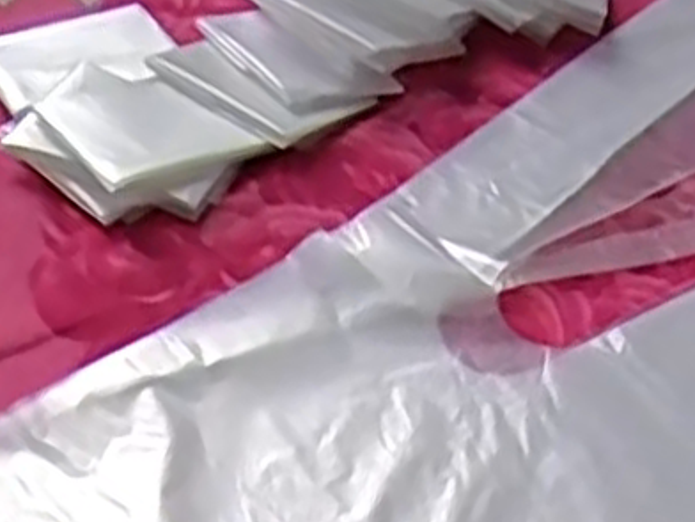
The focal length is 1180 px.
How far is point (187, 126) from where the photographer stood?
1.608ft

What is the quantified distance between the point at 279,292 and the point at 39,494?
0.115 m

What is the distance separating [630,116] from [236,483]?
25.5 centimetres

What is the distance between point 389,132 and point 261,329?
127 millimetres

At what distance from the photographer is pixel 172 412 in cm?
39.9

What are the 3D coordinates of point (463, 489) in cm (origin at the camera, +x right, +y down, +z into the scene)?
(3.8, 7.5, 38.6)

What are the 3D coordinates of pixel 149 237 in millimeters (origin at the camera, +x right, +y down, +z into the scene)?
(-76, -9, 459)

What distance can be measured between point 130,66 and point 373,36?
107 mm

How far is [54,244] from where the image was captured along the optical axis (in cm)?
45.4

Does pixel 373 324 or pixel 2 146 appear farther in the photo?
pixel 2 146

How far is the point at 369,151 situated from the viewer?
19.84 inches

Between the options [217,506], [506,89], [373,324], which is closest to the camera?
[217,506]

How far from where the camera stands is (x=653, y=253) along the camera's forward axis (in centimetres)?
46.9

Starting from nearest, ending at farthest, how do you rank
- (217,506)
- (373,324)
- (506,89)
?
1. (217,506)
2. (373,324)
3. (506,89)

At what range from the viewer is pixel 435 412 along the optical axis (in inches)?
16.05

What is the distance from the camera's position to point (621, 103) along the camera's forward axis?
531 mm

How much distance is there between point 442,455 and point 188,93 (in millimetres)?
204

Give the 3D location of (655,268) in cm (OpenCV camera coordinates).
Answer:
(12.2, 0.3, 46.4)

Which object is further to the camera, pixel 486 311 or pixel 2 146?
pixel 2 146

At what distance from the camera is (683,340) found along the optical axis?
1.416ft

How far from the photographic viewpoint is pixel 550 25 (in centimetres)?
55.8

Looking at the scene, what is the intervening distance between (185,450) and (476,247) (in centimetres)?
14.2
